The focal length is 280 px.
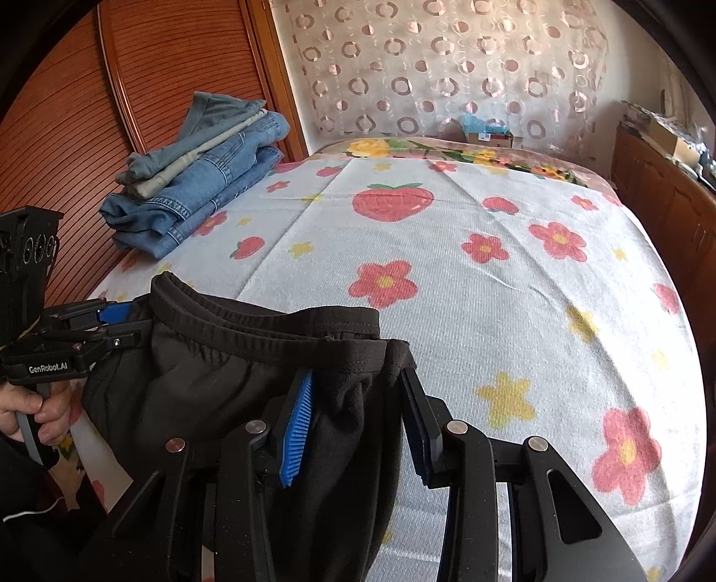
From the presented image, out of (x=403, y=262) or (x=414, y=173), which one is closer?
(x=403, y=262)

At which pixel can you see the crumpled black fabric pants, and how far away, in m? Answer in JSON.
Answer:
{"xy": [215, 384], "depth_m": 0.130}

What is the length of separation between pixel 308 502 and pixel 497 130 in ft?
6.441

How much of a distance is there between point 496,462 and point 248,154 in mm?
425

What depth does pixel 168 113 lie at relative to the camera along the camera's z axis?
0.610 meters

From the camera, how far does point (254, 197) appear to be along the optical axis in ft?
1.106

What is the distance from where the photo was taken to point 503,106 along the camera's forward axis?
1277mm

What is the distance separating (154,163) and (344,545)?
379 mm

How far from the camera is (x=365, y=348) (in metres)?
0.112

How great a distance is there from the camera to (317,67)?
1.497 metres

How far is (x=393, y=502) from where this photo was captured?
0.093m

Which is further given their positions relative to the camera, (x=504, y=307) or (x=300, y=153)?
(x=300, y=153)

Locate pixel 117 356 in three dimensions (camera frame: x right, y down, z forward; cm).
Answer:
(-16.0, 3.1, 14.1)

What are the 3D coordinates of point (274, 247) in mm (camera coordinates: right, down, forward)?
(-68, -54, 236)

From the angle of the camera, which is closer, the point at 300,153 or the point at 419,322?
the point at 419,322

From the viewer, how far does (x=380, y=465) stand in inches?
3.93

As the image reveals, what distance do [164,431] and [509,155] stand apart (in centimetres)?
143.0

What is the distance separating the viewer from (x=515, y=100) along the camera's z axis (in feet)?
3.938
